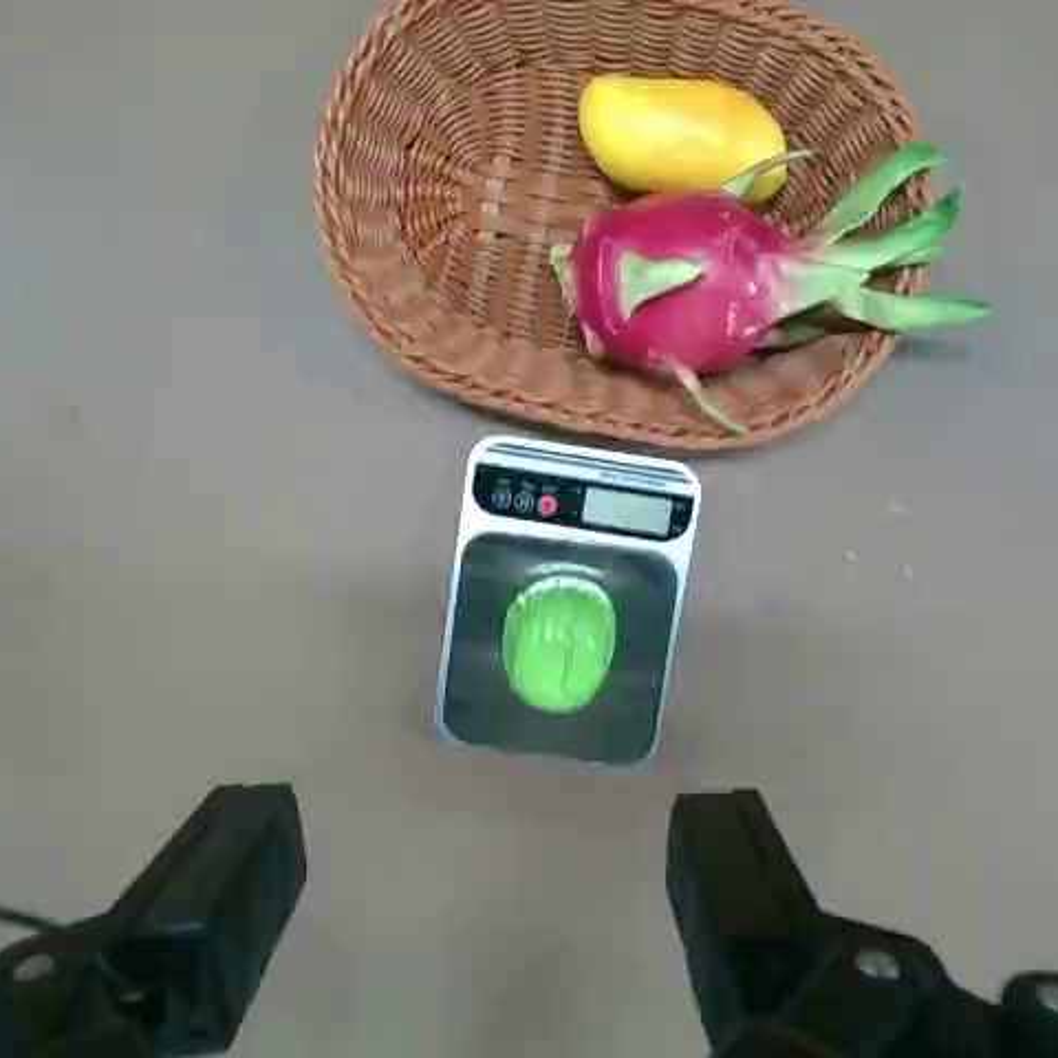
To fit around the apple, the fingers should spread 64 millimeters.
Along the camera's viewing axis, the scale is 539 millimeters out.
